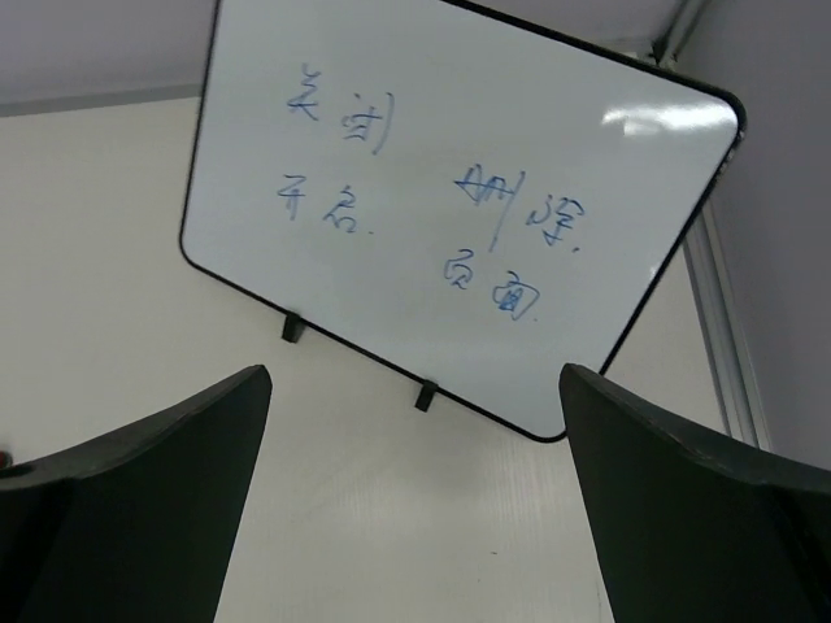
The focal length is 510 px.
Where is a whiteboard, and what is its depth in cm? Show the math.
Pixel: (462, 187)
Edges: (210, 56), (655, 278)
Size in pixels = sqrt((655 - 210)^2 + (278 - 56)^2) = 497 px
True size ≈ 41.3 cm
Depth = focal length * true size / size in pixels = 510 * 41.3 / 497 = 42.4 cm
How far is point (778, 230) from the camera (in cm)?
46.5
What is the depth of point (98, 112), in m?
0.607
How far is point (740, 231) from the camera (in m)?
0.518
